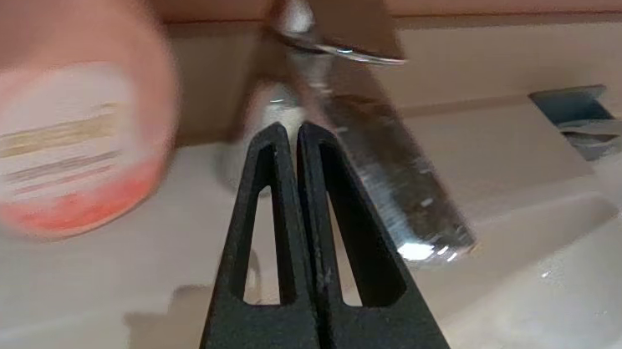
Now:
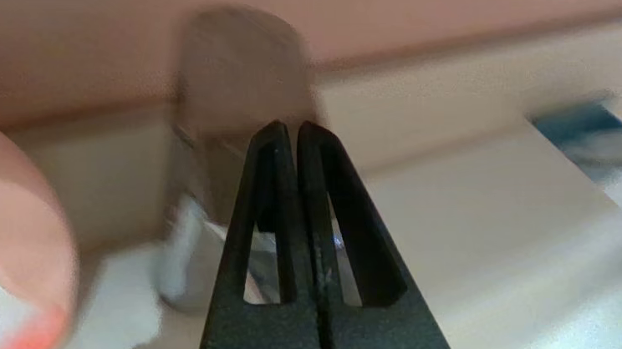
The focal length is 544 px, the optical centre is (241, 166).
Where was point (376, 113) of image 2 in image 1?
[407, 64]
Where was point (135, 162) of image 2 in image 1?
[220, 70]
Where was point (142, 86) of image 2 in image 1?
[239, 6]
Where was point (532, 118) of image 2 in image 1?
[534, 95]
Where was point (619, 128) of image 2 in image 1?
[607, 116]
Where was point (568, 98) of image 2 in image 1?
[565, 82]
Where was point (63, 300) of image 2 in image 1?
[160, 161]
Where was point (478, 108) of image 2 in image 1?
[489, 76]
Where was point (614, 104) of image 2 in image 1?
[605, 96]
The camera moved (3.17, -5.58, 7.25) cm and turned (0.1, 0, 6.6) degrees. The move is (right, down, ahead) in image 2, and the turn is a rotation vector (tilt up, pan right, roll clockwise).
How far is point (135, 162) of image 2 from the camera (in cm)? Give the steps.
In image 1: (220, 70)
Lens distortion: small
Without the rotation = (220, 70) rotated by (-0.1, 0, -6.6) degrees = (209, 74)
Parallax in y = 74 - 162 = -88 px
Pixels from centre = 74 - 166 = -92 px
Depth = (focal length * move down - pixels from centre * move ahead) / parallax = (544 * (-5.58) - (-92) * 7.25) / (-88) = (-3035.52 - (-667)) / (-88) = -2368.52 / (-88) = 26.9 cm
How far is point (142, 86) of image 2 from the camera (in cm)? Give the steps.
In image 1: (239, 6)
Lens distortion: small
Without the rotation = (239, 6) rotated by (-0.1, 0, -6.6) degrees = (221, 8)
Parallax in x = 221 - 142 = 79 px
Pixels from centre = 221 - 241 = -20 px
Depth = (focal length * move right - pixels from centre * move ahead) / parallax = (544 * 3.17 - (-20) * 7.25) / 79 = (1724.48 - (-145)) / 79 = 1869.48 / 79 = 23.7 cm
